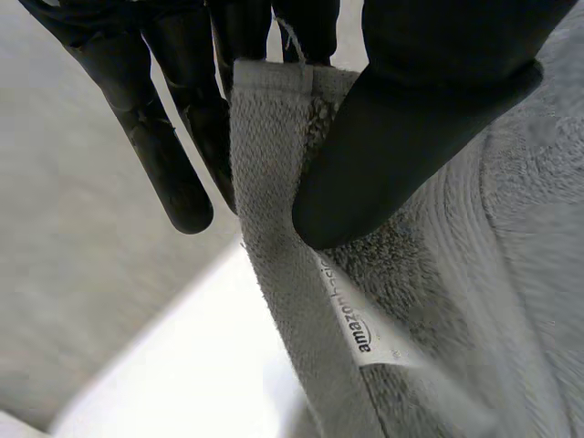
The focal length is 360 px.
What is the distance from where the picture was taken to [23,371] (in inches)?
21.28

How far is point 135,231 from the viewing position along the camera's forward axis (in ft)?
1.90

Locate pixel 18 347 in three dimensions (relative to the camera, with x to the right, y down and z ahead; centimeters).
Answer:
(-41.1, 18.8, 53.2)

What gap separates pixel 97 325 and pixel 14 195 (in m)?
0.23

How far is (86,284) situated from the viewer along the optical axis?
1.835 ft

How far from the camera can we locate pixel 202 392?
409mm

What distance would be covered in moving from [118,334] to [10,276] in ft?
0.59

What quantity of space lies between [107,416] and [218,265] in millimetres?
269

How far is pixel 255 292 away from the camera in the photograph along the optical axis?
19.65 inches

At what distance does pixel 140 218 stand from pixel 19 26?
29.8 centimetres

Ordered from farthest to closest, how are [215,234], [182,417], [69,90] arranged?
1. [215,234]
2. [69,90]
3. [182,417]

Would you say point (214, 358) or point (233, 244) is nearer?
point (214, 358)

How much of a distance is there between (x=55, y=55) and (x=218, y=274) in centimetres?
39.6

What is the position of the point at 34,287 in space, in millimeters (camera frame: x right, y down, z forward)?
(-385, 98, 528)

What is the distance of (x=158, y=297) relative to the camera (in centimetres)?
61.2

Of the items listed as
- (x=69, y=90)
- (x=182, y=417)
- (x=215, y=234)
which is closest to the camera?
(x=182, y=417)

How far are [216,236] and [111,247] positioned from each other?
0.558 feet

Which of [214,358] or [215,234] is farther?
[215,234]

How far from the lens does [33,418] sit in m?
0.56

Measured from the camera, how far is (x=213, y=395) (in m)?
0.40

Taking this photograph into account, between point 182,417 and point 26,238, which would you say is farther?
point 26,238

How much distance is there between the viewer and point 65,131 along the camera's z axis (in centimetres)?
51.4

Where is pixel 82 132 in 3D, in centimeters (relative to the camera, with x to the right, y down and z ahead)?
(-31.0, -13.2, 52.3)
